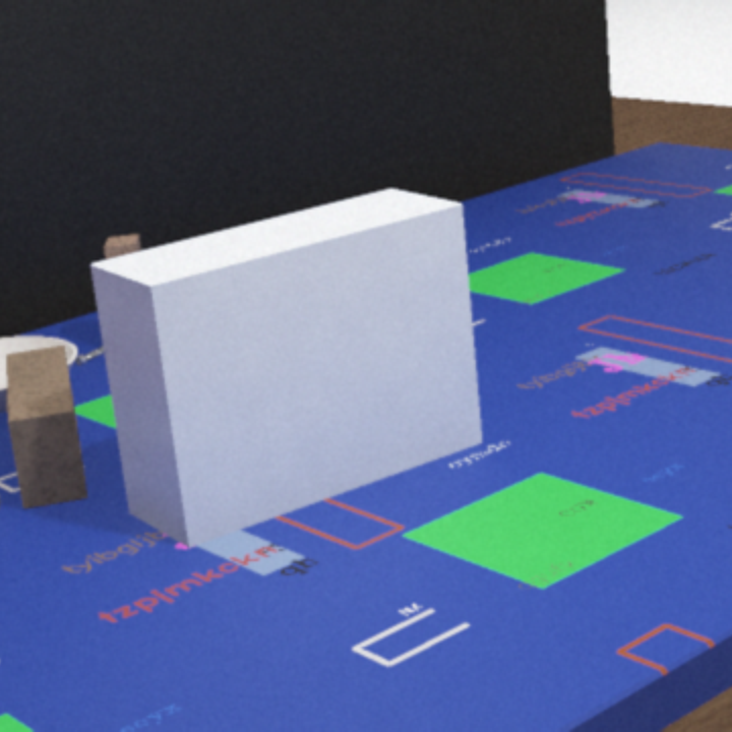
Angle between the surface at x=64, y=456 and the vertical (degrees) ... 0
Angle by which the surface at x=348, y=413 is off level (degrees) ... 90
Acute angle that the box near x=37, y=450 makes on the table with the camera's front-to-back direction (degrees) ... 10
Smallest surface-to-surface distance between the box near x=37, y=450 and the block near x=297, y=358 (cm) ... 3.9
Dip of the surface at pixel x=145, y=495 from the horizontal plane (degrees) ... 90
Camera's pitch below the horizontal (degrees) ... 18
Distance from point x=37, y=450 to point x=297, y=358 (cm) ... 17.2
